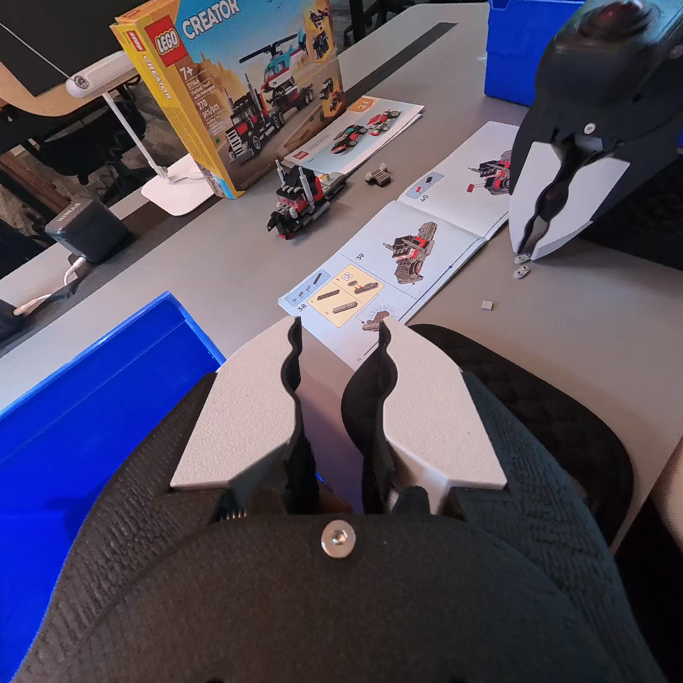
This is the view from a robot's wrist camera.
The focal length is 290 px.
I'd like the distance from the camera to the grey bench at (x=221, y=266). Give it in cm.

In camera coordinates, the grey bench at (x=221, y=266) has a depth of 37.0 cm.

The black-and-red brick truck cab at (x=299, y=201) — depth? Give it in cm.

The image puts the black-and-red brick truck cab at (x=299, y=201) at a depth of 34.3 cm.

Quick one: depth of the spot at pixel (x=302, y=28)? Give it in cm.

Looking through the camera, the spot at pixel (x=302, y=28) is about 38.2 cm away.

